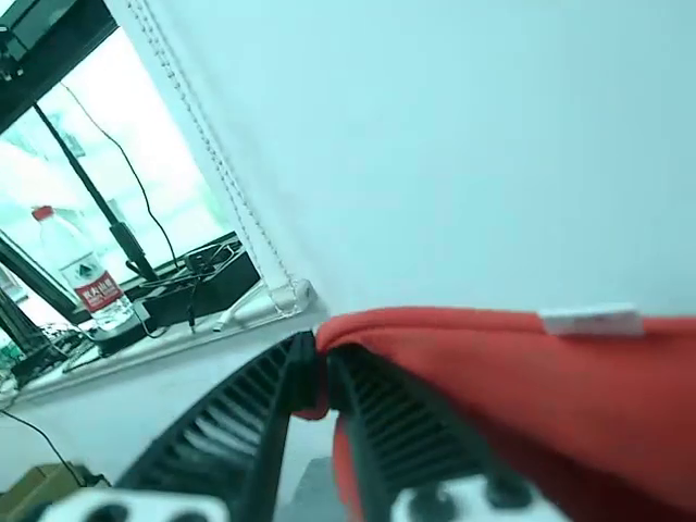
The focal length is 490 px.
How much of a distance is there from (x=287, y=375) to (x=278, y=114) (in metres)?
0.502

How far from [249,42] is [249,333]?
1.301ft

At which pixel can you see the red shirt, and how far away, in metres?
(523, 381), 0.120 metres

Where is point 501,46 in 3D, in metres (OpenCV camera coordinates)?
(0.147, -0.204, 0.466)

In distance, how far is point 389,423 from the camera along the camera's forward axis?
96 mm

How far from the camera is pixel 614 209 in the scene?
19.25 inches

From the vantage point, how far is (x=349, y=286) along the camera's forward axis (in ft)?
2.095

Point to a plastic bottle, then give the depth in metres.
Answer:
(82, 272), 0.882 metres

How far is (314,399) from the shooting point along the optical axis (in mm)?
124

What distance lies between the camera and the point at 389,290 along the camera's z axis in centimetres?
61.9

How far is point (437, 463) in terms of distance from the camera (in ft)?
0.278

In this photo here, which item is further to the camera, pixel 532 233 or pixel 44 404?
pixel 44 404

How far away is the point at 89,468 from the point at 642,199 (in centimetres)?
112.8

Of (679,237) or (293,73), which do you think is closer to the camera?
(679,237)

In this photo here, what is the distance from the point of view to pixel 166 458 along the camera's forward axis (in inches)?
3.37

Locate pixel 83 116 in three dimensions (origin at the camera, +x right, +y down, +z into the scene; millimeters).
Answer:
(-449, -247, 840)

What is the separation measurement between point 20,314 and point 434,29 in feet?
3.584

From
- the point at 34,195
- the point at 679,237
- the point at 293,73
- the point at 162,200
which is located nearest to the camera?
the point at 679,237

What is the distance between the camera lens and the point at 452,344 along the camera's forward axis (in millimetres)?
125
